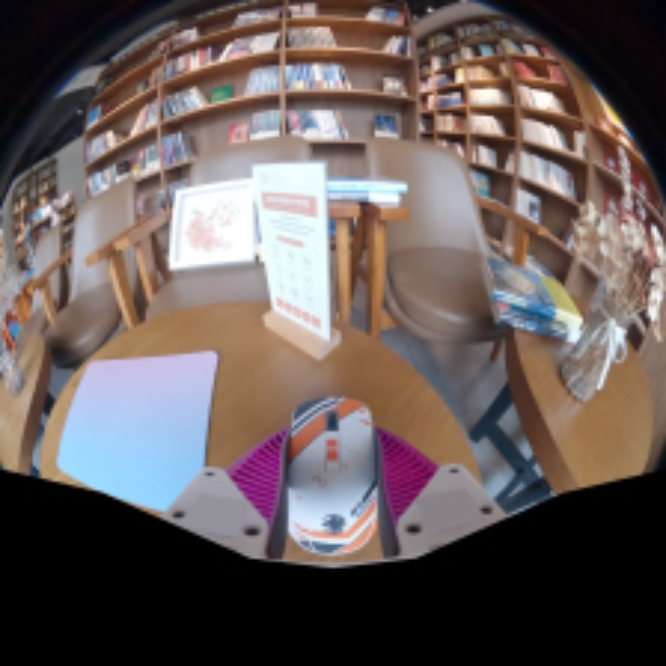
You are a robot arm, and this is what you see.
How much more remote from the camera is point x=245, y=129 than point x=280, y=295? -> 1004 mm.
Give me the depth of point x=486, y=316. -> 538 mm.
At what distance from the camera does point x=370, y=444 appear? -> 136 mm.
